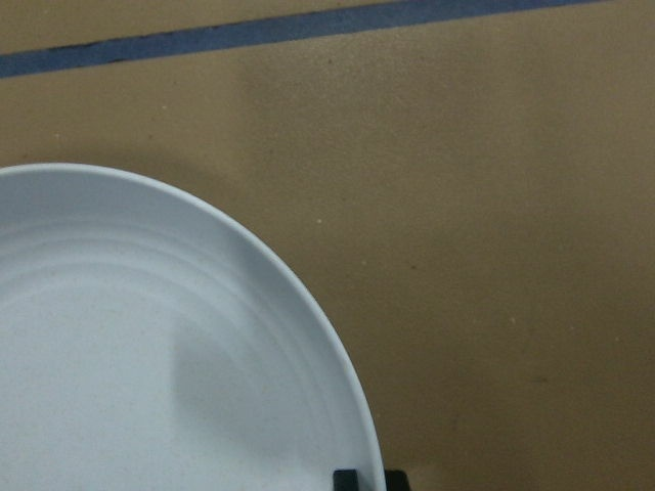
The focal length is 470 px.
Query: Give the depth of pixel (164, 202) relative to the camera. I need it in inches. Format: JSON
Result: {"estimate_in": 6.2}
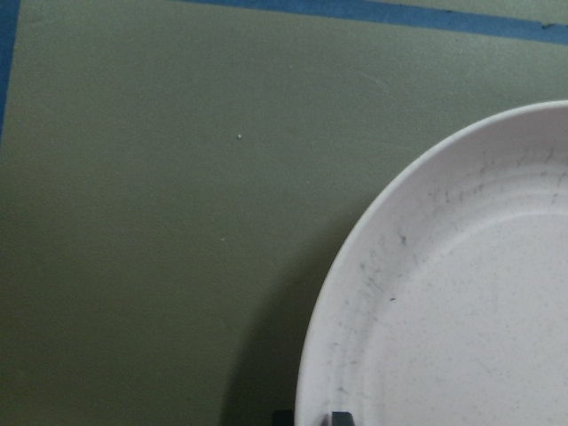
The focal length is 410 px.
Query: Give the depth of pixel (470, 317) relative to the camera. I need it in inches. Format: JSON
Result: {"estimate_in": 6.5}
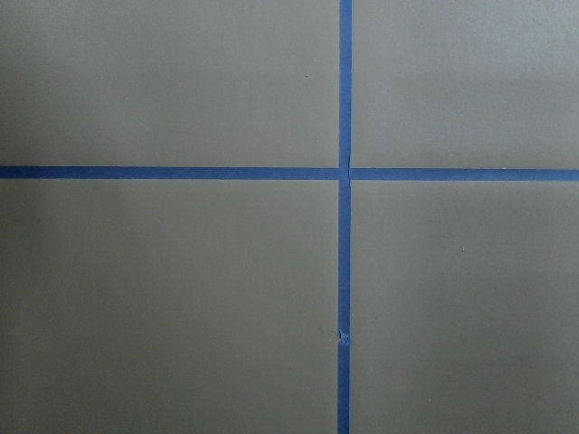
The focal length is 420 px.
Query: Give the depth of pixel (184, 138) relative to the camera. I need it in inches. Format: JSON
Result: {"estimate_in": 13.3}
